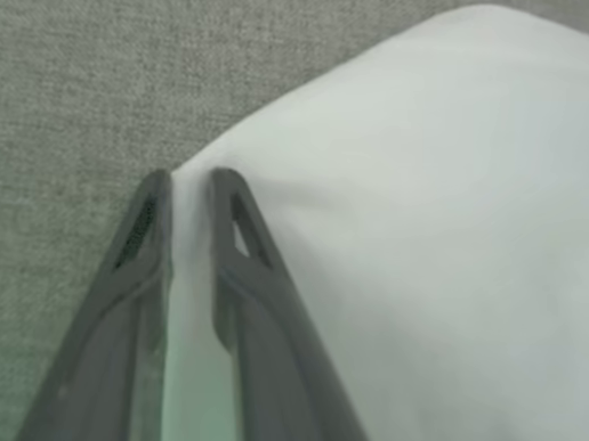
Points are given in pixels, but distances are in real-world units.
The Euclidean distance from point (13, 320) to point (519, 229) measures 9.9cm.
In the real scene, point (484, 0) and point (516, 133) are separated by 3.3cm, point to point.
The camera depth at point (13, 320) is 9.1cm.
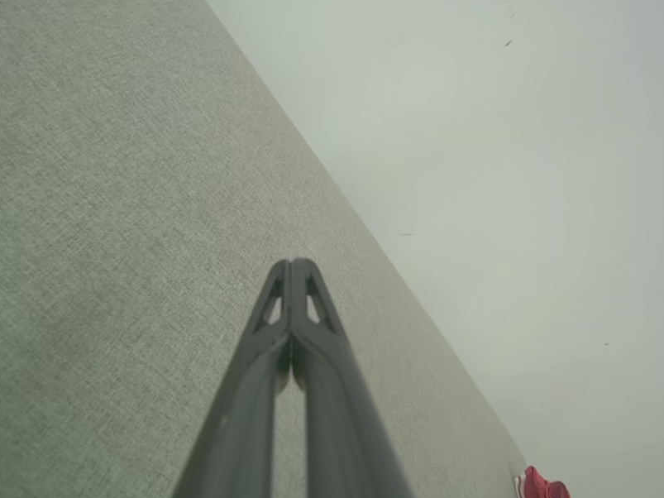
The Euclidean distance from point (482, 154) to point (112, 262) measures 56.4cm.
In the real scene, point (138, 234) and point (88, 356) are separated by 6.3cm, point to point.
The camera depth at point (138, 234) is 18.2cm.
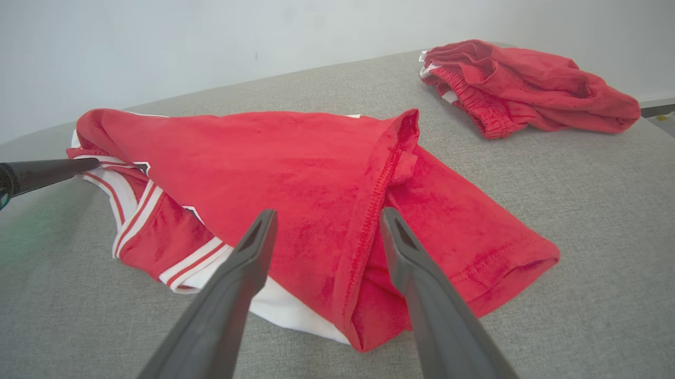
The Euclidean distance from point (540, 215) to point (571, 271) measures 4.1cm.
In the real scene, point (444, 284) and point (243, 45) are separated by 63.5cm, point to point.
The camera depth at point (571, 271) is 15.3cm.
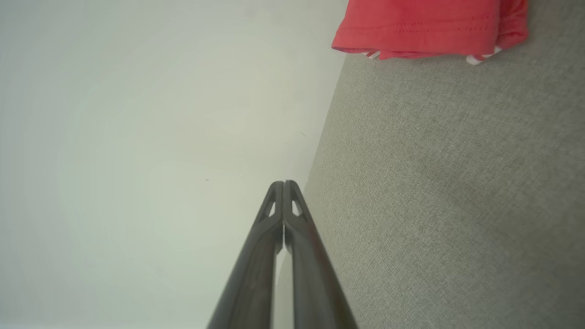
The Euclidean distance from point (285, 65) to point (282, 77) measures 2.3cm.
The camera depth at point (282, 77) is 44.9cm.
